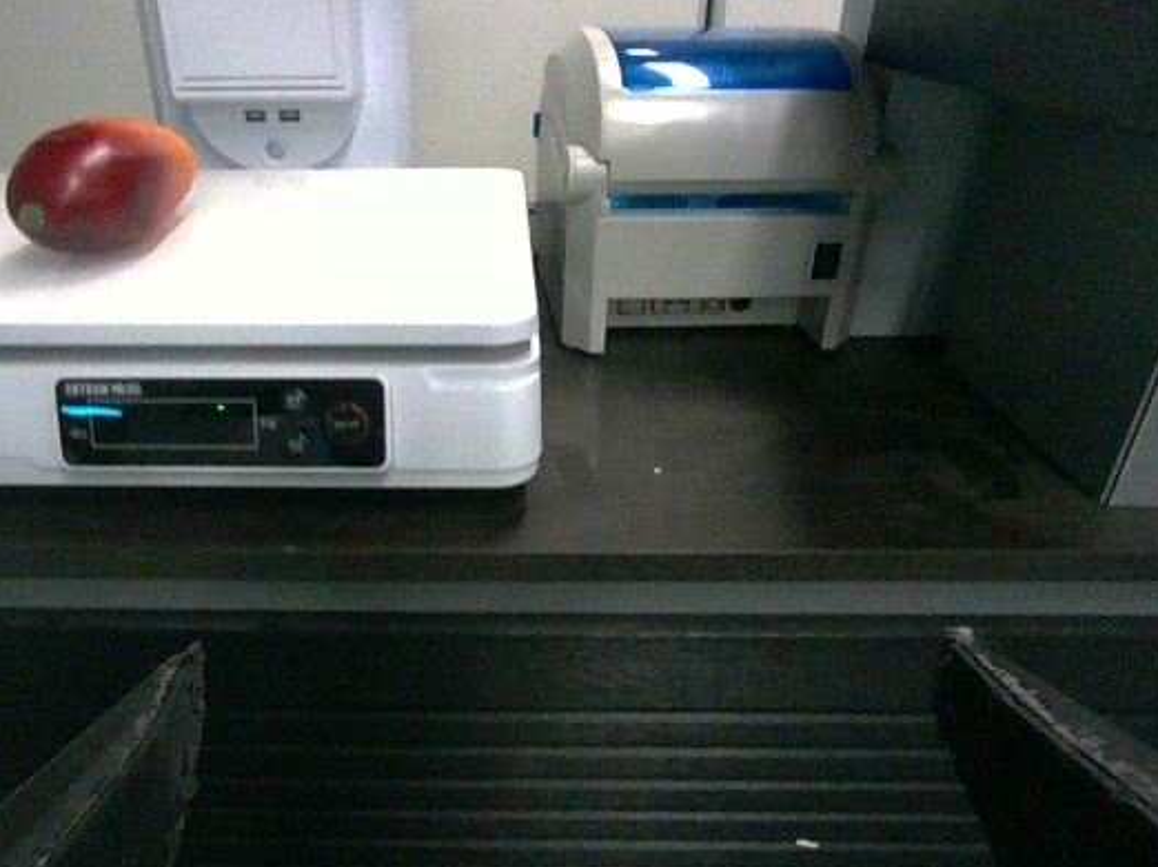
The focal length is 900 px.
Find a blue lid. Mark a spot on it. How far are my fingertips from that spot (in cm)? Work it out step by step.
Where the fingertips would meet: at (553, 679), depth ~ 10.1 cm
Blue lid: at (664, 58), depth ~ 47.7 cm
Ahead = object depth - fingertip depth = 47.7 - 10.1 = 37.6 cm
Right of the fingertips ~ 9.3 cm
Down from the fingertips ~ -24.8 cm
Total distance = sqrt(ahead**2 + right**2 + down**2) = sqrt(37.6**2 + 9.3**2 + (-24.8)**2) = 46.0 cm
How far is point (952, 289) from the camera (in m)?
0.530
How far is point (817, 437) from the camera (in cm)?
44.4
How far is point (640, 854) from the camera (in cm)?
44.0
